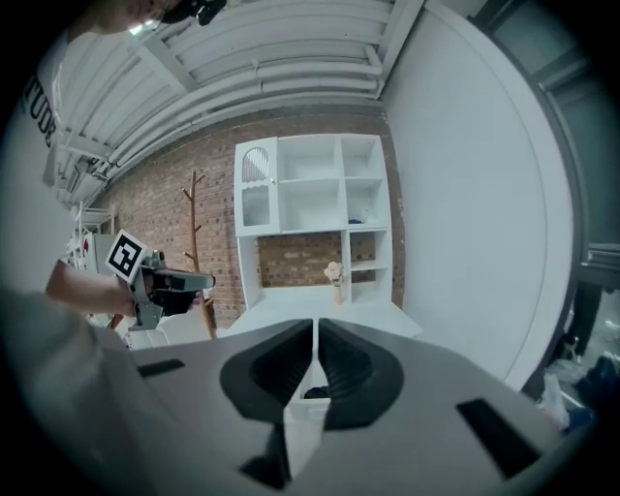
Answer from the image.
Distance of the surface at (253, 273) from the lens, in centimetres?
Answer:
~105.3 centimetres
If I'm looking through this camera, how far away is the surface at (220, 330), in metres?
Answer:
~1.277 metres
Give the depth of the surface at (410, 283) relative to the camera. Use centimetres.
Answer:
~113.4 centimetres
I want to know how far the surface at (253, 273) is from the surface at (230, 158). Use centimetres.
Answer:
~108.6 centimetres
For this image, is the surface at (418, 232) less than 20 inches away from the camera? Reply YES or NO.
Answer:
NO
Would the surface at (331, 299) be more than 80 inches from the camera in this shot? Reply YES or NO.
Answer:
NO
